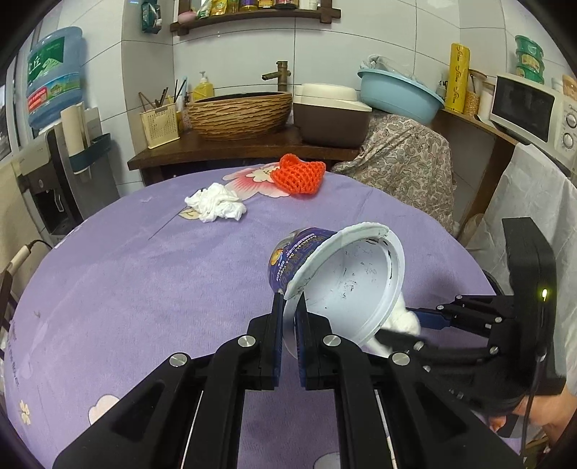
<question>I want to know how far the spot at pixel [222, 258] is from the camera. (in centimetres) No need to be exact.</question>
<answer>24 cm</answer>
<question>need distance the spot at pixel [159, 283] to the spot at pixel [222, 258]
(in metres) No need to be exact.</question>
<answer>0.08 m</answer>
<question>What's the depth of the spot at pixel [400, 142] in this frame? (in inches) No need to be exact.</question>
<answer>22 in</answer>
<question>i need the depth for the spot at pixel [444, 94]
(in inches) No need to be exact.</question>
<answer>26 in</answer>
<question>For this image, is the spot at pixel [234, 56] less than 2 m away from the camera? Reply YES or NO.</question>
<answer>YES</answer>
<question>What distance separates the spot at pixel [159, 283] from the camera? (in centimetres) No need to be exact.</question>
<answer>21 cm</answer>
